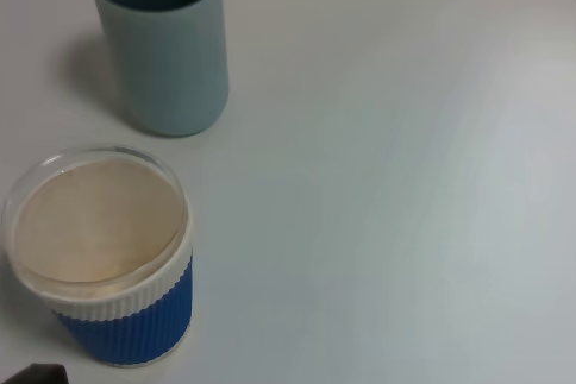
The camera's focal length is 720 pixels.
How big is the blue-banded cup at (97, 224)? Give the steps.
Real span ≈ 9.9 cm
Opposite edges: (97, 148), (97, 359)
Apparent span = 359 - 148 = 211 px
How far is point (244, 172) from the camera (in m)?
0.441
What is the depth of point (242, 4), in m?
0.540
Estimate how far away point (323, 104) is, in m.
0.487
